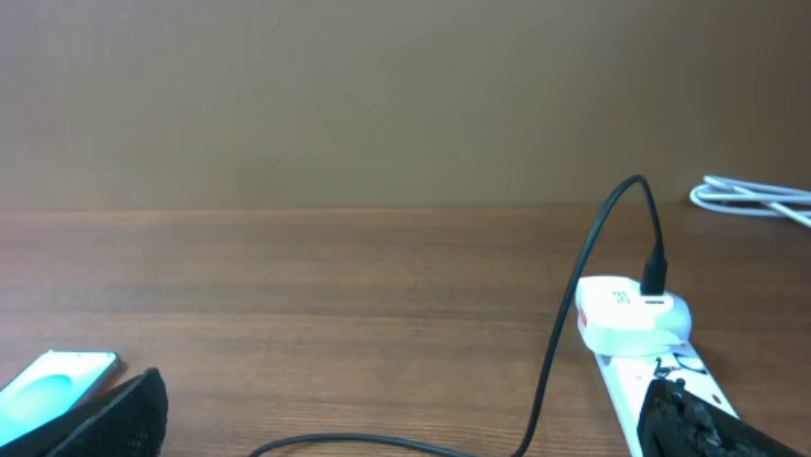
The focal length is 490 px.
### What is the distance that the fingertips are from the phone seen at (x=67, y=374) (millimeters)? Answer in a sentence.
I estimate 381 mm.

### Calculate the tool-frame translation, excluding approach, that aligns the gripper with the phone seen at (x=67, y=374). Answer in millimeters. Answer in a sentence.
The gripper should go 255 mm to the left and 186 mm down.

